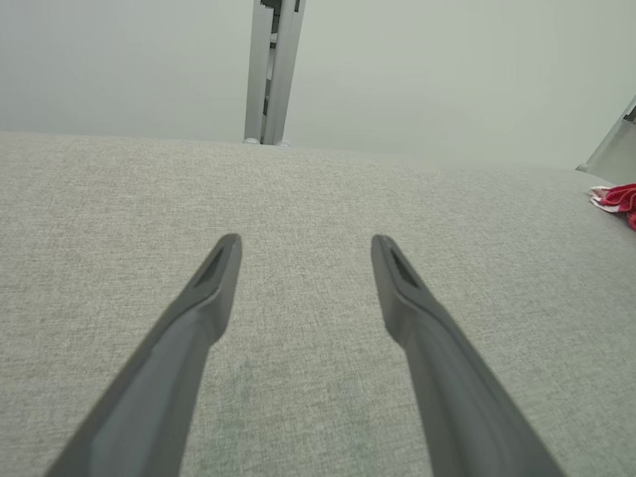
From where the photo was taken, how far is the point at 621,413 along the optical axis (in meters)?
0.172

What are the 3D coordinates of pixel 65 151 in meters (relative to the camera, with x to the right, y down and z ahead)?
(-0.210, -0.073, 0.248)

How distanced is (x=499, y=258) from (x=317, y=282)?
0.487 feet

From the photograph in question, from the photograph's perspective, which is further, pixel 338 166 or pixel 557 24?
pixel 557 24

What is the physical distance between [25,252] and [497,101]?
87.0 cm

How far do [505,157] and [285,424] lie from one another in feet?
3.071

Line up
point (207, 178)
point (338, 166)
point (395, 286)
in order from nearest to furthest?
point (395, 286) → point (207, 178) → point (338, 166)

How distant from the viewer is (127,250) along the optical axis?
6.90 inches

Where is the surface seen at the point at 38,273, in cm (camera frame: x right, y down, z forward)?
(-14.1, 1.8, 15.1)

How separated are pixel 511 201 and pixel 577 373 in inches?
7.85

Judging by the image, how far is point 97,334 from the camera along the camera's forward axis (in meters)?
0.137

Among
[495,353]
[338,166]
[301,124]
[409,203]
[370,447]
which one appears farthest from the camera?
[301,124]

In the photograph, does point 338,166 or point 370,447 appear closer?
point 370,447

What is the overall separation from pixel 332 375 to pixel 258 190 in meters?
0.153

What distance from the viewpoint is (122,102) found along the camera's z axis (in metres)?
0.508

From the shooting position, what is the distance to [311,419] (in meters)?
0.134

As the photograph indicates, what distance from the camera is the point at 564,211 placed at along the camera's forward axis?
1.160 feet

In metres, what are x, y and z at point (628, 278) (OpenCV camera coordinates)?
(0.259, 0.033, 0.273)

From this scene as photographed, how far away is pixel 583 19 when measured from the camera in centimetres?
65.6

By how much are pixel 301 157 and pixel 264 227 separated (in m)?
0.140

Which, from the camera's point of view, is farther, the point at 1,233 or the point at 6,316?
the point at 1,233

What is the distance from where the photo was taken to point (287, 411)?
13.4 cm

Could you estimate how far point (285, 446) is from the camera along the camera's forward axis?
0.125 m
